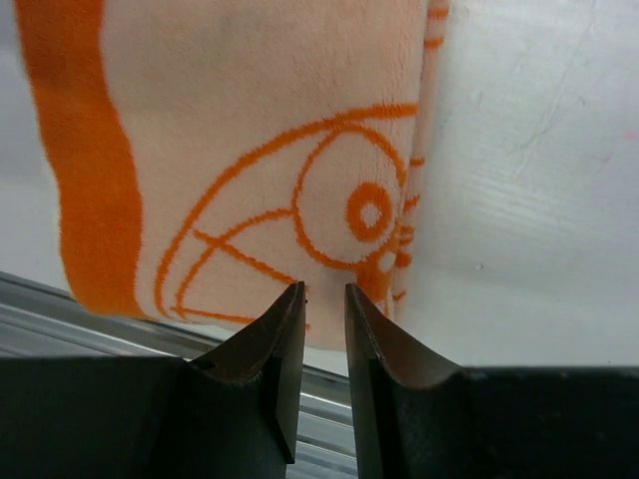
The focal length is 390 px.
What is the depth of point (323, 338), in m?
0.190
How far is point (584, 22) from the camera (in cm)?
14.3
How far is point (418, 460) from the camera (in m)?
0.040
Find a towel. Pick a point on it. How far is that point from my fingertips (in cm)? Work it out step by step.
Where the fingertips would meet: at (323, 293), depth: about 14.9 cm
Towel: at (236, 144), depth: about 16.5 cm
Forward = object depth - fingertip depth = 16.5 - 14.9 = 1.6 cm
Right of the fingertips: about -3.7 cm
Down from the fingertips: about -6.1 cm
Straight-line distance = sqrt(forward^2 + right^2 + down^2) = sqrt(1.6^2 + (-3.7)^2 + (-6.1)^2) = 7.3 cm
